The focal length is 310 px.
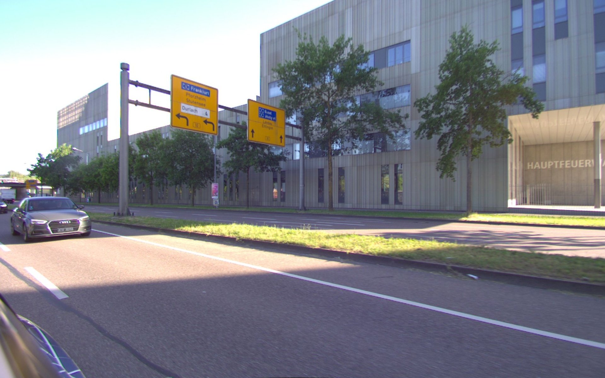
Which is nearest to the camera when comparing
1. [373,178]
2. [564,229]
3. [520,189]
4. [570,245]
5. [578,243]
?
[570,245]

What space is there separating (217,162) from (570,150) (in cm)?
4021

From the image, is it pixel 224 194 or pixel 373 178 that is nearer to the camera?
pixel 373 178

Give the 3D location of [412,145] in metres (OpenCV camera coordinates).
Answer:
(10.21, -3.71, 28.01)

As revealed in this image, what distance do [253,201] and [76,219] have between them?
29360 mm

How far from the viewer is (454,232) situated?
1203 centimetres

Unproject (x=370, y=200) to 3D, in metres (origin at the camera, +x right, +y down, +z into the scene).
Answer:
(7.02, 1.22, 30.52)

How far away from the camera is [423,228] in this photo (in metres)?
13.6

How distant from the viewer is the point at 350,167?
105 feet

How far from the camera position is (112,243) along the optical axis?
380 inches

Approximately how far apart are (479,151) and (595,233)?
1000 centimetres

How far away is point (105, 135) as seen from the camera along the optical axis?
7273cm

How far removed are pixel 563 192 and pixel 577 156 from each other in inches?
158

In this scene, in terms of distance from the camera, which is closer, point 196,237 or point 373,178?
point 196,237

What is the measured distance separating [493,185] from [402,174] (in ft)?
24.0

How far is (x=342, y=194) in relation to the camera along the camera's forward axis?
32537 millimetres

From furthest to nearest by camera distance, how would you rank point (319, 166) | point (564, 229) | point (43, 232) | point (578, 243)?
point (319, 166), point (564, 229), point (43, 232), point (578, 243)

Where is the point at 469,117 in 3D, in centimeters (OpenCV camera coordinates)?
(1132, -452, 2068)

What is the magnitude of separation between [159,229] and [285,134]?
1506 cm

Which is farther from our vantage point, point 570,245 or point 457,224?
point 457,224

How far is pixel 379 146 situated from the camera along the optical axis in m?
30.0

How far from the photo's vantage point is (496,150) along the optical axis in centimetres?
2398

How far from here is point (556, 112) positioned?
74.3ft
